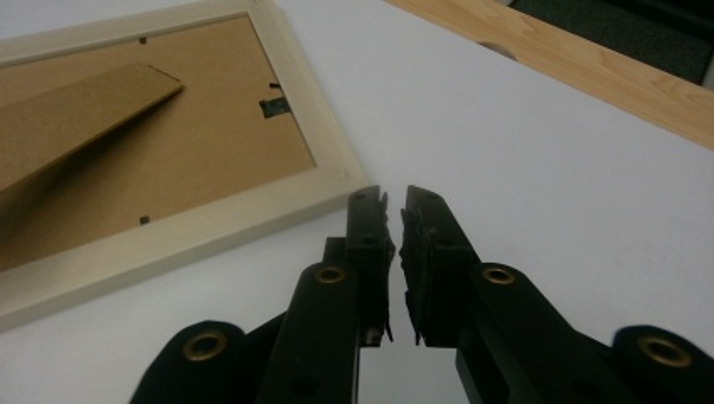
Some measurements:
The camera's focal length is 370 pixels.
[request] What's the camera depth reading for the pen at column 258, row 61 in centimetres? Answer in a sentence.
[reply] No pen in view, so I can't say.
